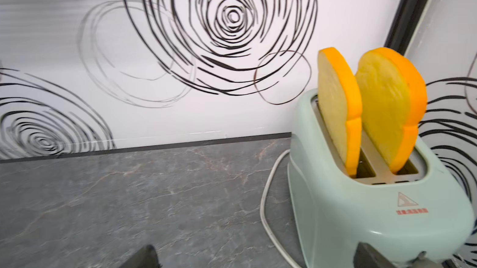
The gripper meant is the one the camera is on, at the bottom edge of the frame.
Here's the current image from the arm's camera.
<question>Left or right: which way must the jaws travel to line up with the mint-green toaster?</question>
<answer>right</answer>
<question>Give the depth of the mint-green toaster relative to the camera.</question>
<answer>16.6 cm</answer>
